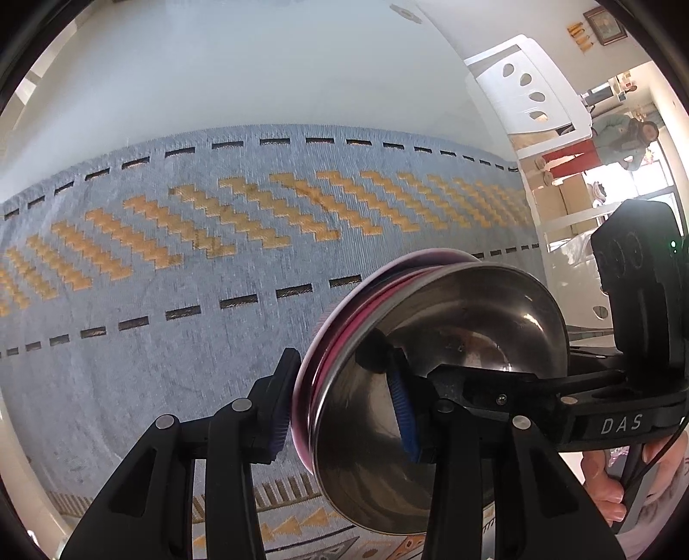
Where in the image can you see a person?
(620,134)

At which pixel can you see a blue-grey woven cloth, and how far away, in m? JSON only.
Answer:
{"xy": [181, 310], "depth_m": 0.151}

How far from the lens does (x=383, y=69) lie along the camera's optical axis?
24.7cm

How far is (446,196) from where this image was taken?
0.822 feet

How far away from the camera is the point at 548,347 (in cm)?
12.8

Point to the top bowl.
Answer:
[457, 353]

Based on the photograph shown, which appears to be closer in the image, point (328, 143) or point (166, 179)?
point (166, 179)

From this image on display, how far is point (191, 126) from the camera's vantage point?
0.159m

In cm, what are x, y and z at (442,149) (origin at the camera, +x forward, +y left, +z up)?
(26.0, -11.5, 16.0)

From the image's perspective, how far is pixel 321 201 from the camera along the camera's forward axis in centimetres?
19.6

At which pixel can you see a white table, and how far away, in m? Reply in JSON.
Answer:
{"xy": [241, 86], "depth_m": 0.178}

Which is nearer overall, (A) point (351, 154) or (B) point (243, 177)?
(B) point (243, 177)

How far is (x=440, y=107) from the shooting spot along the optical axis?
27.4 cm

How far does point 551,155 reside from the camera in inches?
16.84

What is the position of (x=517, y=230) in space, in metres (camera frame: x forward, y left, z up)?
(0.302, -0.243, 0.080)

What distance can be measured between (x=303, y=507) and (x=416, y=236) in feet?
0.843

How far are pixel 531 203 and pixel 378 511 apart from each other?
1.466 ft

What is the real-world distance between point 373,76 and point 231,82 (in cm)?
16.4

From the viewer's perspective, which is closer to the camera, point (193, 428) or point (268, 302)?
point (193, 428)

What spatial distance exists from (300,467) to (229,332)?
11.5cm

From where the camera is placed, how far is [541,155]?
44.0 cm
